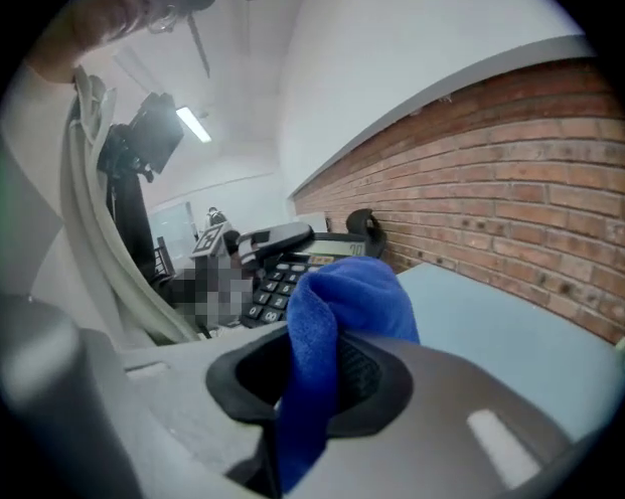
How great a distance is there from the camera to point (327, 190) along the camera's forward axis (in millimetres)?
1586

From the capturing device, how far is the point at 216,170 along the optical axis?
3.212m

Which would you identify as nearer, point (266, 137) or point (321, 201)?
point (321, 201)

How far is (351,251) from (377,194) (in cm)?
83.8

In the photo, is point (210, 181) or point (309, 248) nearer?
point (309, 248)

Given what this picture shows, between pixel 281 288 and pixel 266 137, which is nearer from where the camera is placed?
pixel 281 288

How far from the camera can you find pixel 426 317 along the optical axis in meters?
0.362

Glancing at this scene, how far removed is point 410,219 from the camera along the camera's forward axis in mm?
683

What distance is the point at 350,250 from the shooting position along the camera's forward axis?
0.192 metres

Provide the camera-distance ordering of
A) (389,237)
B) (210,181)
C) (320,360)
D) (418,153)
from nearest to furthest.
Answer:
(320,360), (418,153), (389,237), (210,181)

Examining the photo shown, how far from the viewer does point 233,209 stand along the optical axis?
3.486 meters

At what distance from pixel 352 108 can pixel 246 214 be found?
349.3cm

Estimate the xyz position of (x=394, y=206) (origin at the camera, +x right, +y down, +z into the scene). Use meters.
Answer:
(0.453, -0.237, 0.768)

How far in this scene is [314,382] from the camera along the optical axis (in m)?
0.073

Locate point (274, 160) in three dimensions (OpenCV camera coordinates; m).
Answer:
(-0.980, -2.280, 3.499)

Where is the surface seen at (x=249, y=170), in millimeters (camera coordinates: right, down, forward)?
(-1598, -1989, 3410)

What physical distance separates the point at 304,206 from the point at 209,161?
2873 millimetres

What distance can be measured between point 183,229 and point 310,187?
3.517 meters

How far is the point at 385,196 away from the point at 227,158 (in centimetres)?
405.2

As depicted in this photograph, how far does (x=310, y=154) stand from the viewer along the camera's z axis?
1.405 meters

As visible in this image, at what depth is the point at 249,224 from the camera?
3606 millimetres

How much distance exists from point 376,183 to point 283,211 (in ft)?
10.292

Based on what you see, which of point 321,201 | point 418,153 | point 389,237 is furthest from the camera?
point 321,201
